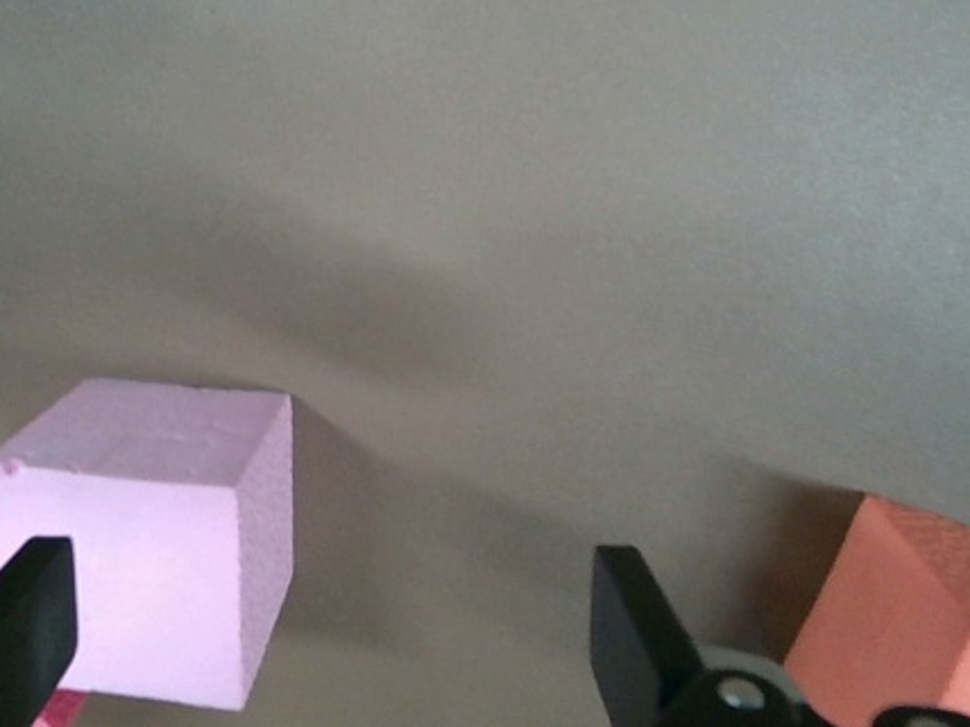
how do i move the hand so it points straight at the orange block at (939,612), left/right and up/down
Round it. right: 14 centimeters, down: 2 centimeters
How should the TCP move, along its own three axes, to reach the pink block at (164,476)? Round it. left: 4 centimeters, up: 1 centimeter, forward: 4 centimeters
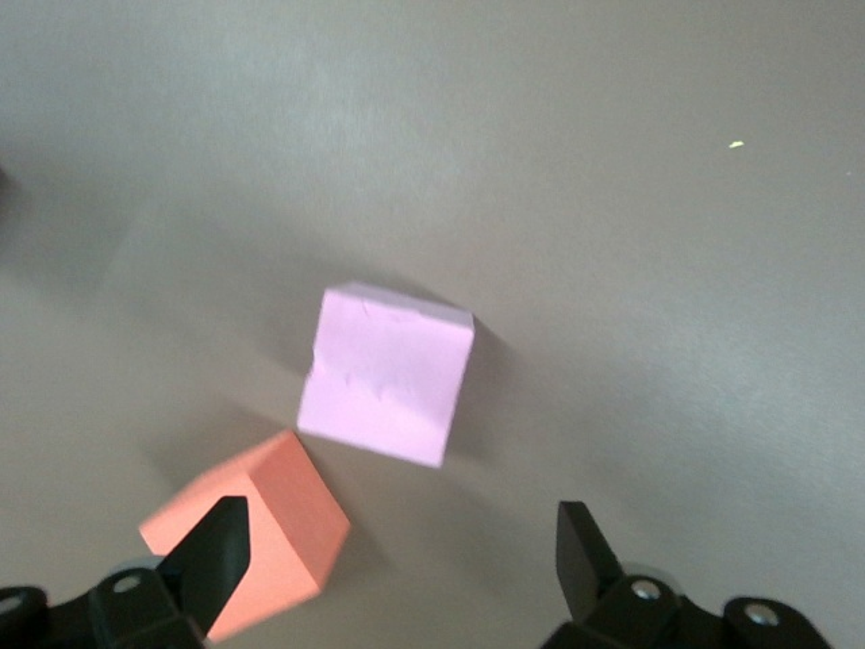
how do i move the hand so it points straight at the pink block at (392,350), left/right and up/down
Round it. left: 1 centimeter, up: 5 centimeters
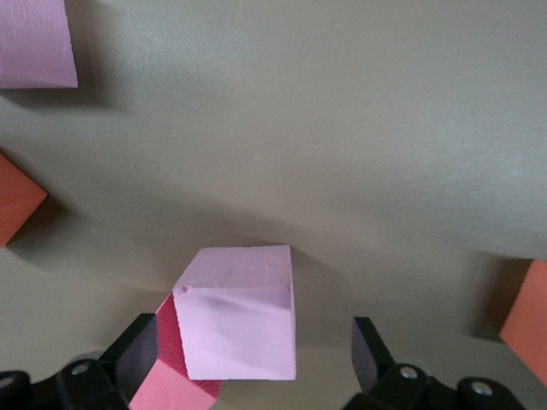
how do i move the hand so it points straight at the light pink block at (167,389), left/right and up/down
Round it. left: 5 centimeters, down: 5 centimeters
